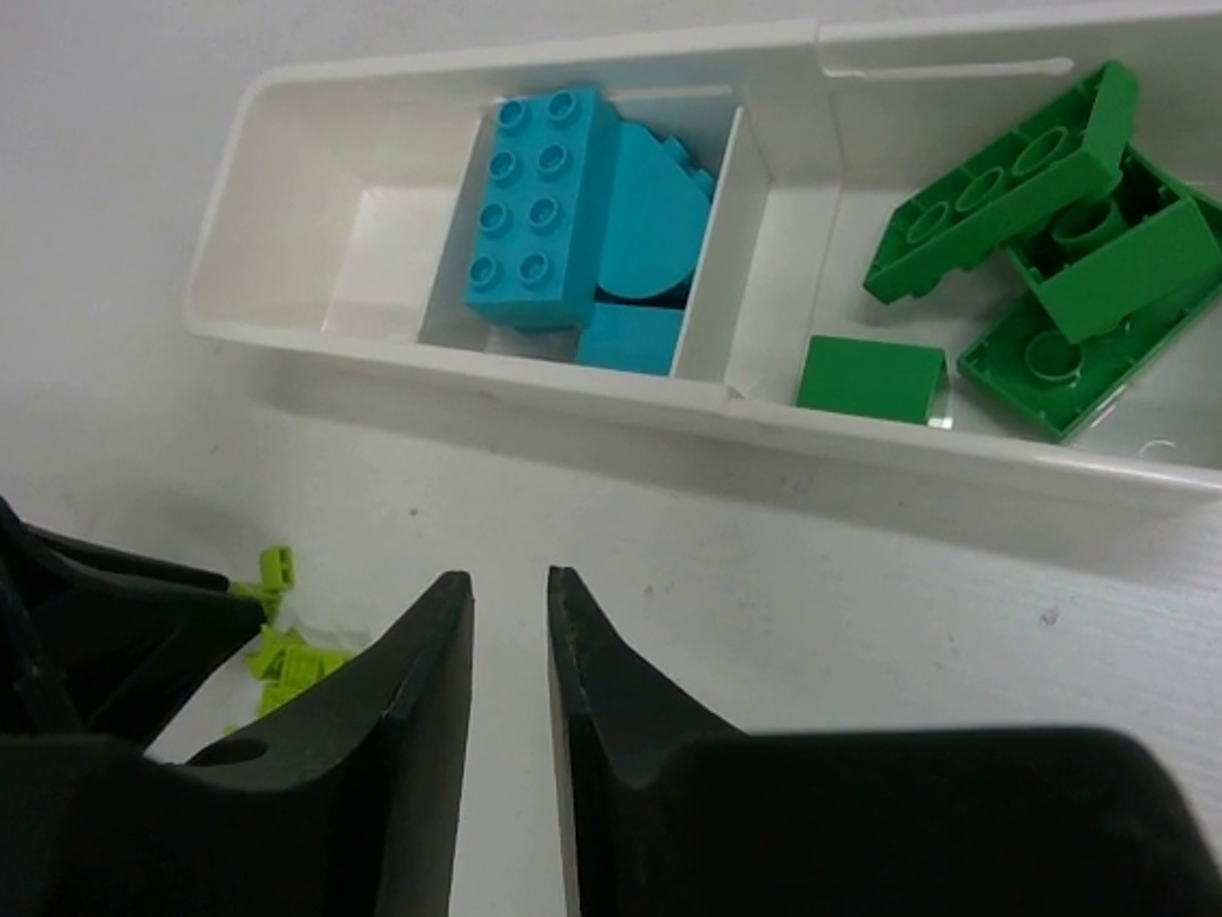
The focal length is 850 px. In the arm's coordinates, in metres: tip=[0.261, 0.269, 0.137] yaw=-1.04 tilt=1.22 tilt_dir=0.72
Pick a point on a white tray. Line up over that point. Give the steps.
White tray: at (492, 65)
Going straight down, the gripper lands at: (708, 645)
Gap right in the picture: about -0.030 m
Gap up in the picture: about 0.162 m
Picture right, in the arm's axes = (cos(yaw), sin(yaw)) = (cos(-1.04), sin(-1.04)) = (0.506, -0.862)
Picture up, in the arm's axes = (-sin(yaw), cos(yaw)) = (0.862, 0.506)
Move = gap right * picture right + gap up * picture up = -0.030 * (0.506, -0.862) + 0.162 * (0.862, 0.506) = (0.124, 0.108) m
Goal = tip + move = (0.261, 0.269) + (0.124, 0.108) = (0.385, 0.377) m
Distance to move = sqrt(0.124^2 + 0.108^2) = 0.164 m
Lined up before moving (within 0.02 m)? 0.164 >= 0.02, so no
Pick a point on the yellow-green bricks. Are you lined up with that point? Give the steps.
Yellow-green bricks: at (288, 649)
Going straight down, the gripper lands at: (708, 645)
Gap right in the picture: about -0.149 m
Gap up in the picture: about 0.006 m
Picture right, in the arm's axes = (cos(yaw), sin(yaw)) = (cos(-1.04), sin(-1.04)) = (0.506, -0.862)
Picture up, in the arm's axes = (-sin(yaw), cos(yaw)) = (0.862, 0.506)
Move = gap right * picture right + gap up * picture up = -0.149 * (0.506, -0.862) + 0.006 * (0.862, 0.506) = (-0.070, 0.131) m
Goal = tip + move = (0.261, 0.269) + (-0.070, 0.131) = (0.191, 0.400) m
Distance to move = sqrt((-0.070)^2 + 0.131^2) = 0.149 m
Lined up (within 0.02 m)? 0.149 >= 0.02, so no
